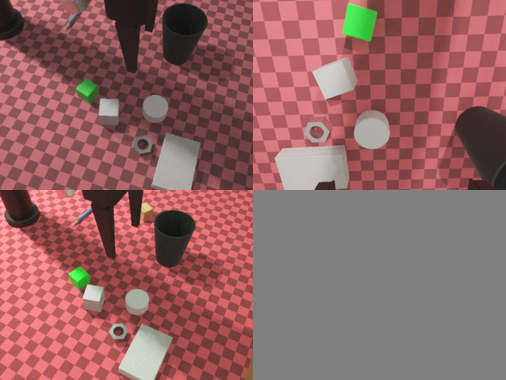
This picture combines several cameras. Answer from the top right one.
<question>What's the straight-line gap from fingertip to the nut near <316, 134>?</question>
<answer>about 187 millimeters</answer>
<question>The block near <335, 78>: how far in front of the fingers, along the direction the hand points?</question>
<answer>about 108 millimeters</answer>
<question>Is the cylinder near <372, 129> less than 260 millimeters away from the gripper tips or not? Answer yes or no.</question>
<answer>yes</answer>
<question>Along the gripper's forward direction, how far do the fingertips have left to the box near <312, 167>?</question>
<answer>about 130 millimeters</answer>
